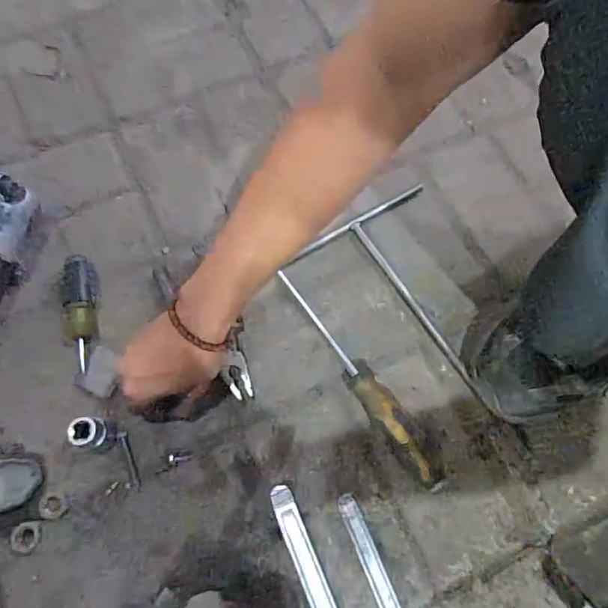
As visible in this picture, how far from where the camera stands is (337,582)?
16.89 inches

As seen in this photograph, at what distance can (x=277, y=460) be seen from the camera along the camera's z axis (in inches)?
18.50

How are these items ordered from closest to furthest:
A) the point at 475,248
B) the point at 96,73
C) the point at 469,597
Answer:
the point at 469,597 < the point at 475,248 < the point at 96,73

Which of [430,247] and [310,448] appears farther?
[430,247]

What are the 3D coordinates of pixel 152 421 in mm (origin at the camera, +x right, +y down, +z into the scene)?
(-151, 117, 483)

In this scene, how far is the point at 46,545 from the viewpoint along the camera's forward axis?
0.439 m

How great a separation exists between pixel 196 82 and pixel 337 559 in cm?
59.9

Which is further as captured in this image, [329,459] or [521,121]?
[521,121]

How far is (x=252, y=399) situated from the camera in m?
0.490

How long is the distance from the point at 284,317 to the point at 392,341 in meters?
0.119

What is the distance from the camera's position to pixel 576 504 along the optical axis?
45.3 cm

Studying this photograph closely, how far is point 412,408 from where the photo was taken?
496mm

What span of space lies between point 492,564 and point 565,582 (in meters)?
0.061

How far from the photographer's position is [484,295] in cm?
54.9

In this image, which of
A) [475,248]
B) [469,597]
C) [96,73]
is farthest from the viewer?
[96,73]

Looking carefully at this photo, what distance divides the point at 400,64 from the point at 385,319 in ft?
0.928

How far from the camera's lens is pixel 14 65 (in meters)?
0.654

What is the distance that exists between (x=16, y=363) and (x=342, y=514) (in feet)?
1.200

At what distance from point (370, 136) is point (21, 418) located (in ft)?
1.407

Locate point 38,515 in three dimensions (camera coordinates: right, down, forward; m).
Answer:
(-0.245, 0.196, 0.449)

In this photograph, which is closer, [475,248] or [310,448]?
[310,448]

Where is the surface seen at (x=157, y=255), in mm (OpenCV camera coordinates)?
(-170, -56, 565)

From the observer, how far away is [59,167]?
0.600 m
